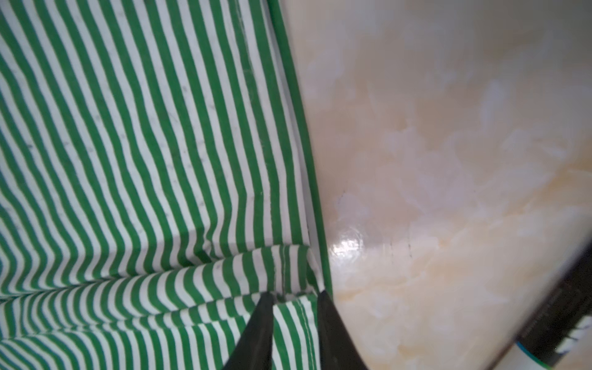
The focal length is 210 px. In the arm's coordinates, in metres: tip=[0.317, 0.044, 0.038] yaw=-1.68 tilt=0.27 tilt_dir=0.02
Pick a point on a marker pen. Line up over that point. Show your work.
Marker pen: pixel (533, 346)
Going straight down, the gripper lands at: (292, 286)
Gap right in the picture ≈ 0.139 m
Gap up in the picture ≈ -0.041 m
Picture right, in the arm's axes = (cos(yaw), sin(yaw)) = (cos(-1.68), sin(-1.68)) = (-0.109, -0.994)
Picture up, in the arm's axes = (-sin(yaw), cos(yaw)) = (0.994, -0.109)
Move = gap right × picture right + gap up × picture up = 0.139 × (-0.109, -0.994) + (-0.041) × (0.994, -0.109) = (-0.056, -0.134) m
Target = tip + move = (0.317, 0.044) + (-0.056, -0.134) = (0.261, -0.090) m
Distance to move = √((-0.056)² + (-0.134)²) = 0.145 m
Lined up before moving (within 0.02 m)? 0.145 ≥ 0.02, so no
